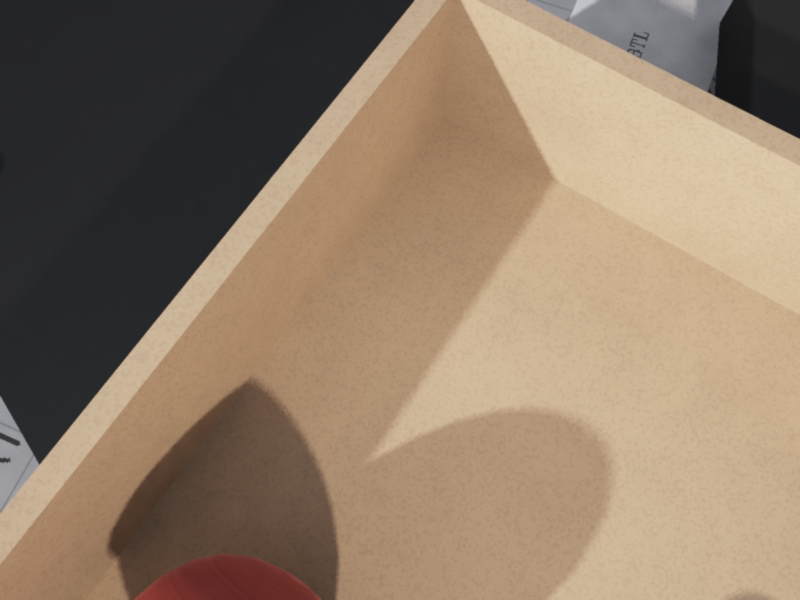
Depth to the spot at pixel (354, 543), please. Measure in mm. Roughly 243 mm from the viewpoint.
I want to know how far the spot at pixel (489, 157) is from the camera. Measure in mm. It's roughly 292 mm from the lens.
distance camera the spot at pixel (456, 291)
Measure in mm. Maybe 273 mm.
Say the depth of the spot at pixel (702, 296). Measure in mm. Roughly 271 mm.
